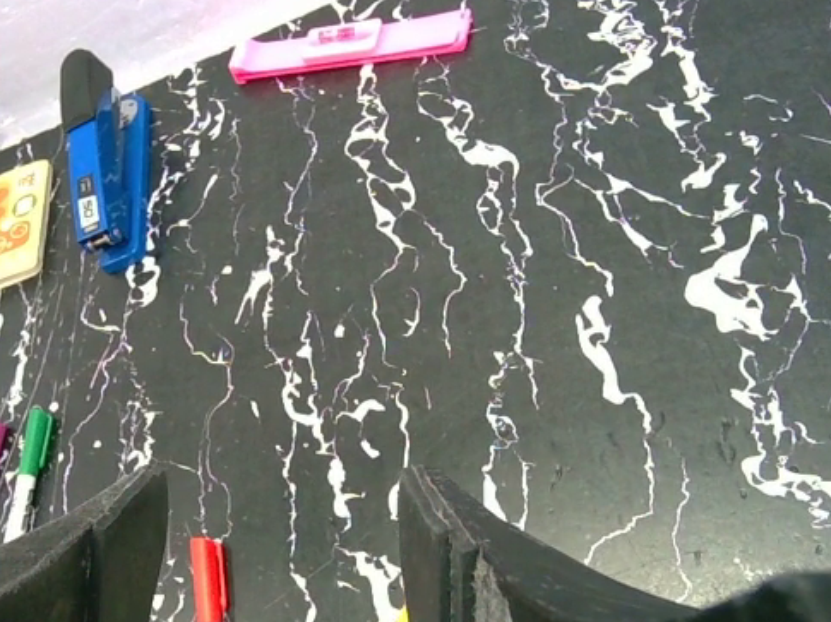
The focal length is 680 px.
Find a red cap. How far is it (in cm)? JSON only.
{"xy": [208, 554], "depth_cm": 31.9}
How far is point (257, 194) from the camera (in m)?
0.410
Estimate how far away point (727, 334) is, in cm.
27.1
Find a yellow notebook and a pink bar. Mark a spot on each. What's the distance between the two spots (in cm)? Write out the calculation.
Yellow notebook: pixel (2, 211), depth ≈ 49.5 cm
Pink bar: pixel (364, 43), depth ≈ 40.7 cm
Offset across the image ≈ 27.2 cm
Depth offset = 49.5 − 40.7 = 8.8 cm
Total distance = √(offset across the image² + depth offset²) = √(27.2² + 8.8²) = 28.6 cm
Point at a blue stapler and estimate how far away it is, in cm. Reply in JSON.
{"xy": [105, 125], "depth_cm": 43.5}
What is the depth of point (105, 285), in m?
0.434
